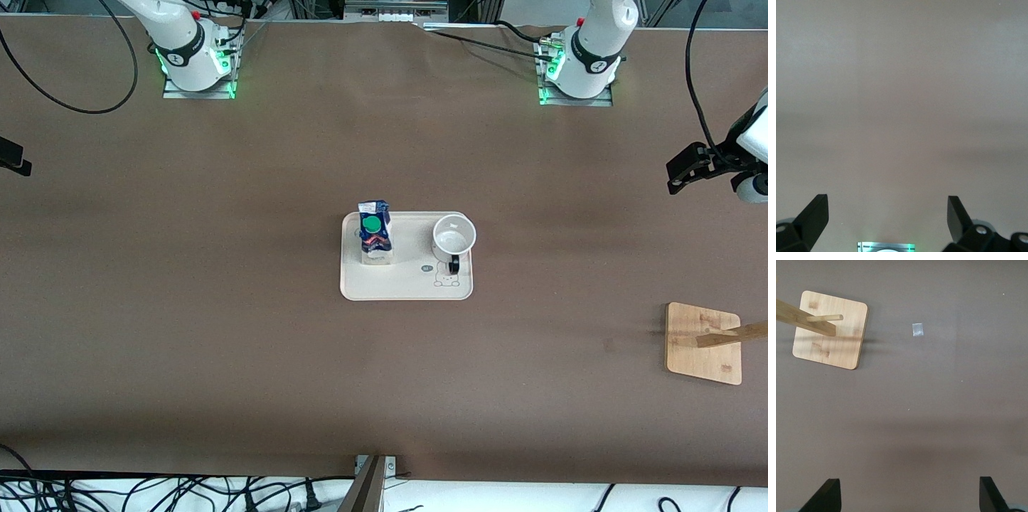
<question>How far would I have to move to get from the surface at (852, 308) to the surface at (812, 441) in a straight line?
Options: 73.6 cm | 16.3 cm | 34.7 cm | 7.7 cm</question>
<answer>34.7 cm</answer>
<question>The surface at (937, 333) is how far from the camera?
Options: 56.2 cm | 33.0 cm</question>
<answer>56.2 cm</answer>
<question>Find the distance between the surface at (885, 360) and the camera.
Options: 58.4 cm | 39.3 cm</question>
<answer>58.4 cm</answer>
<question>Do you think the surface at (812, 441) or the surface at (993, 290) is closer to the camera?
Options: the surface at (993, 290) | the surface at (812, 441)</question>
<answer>the surface at (993, 290)</answer>
